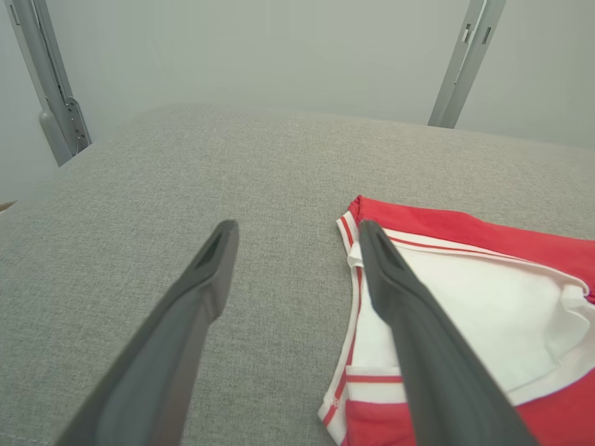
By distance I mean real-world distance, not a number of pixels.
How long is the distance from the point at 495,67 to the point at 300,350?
825 mm

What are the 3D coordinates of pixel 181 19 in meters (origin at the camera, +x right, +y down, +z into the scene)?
(-0.266, -0.469, 0.661)

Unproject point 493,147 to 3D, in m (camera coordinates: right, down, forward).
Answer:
(0.277, -0.107, 0.427)

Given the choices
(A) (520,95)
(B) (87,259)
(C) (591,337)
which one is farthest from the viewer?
(A) (520,95)

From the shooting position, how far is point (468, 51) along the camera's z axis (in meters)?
0.683

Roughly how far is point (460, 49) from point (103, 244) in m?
0.810

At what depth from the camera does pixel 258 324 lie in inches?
7.70

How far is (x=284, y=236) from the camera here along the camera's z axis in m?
0.248

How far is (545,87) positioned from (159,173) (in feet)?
2.935

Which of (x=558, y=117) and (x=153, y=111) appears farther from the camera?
(x=558, y=117)

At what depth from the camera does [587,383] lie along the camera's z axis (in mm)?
176

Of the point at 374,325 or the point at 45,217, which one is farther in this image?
the point at 45,217

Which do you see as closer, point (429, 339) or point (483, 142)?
point (429, 339)

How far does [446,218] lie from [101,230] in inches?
11.24

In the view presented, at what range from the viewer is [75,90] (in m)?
0.767

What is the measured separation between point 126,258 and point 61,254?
0.051m

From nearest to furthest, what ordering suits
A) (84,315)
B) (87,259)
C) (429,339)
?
(429,339) → (84,315) → (87,259)

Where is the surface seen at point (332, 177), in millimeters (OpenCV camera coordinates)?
(37, -48, 317)

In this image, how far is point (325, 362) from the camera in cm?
18.5

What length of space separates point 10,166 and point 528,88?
1.189 m

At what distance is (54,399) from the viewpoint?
0.157 metres

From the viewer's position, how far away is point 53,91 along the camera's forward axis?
694mm

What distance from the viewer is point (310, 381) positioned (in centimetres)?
17.7
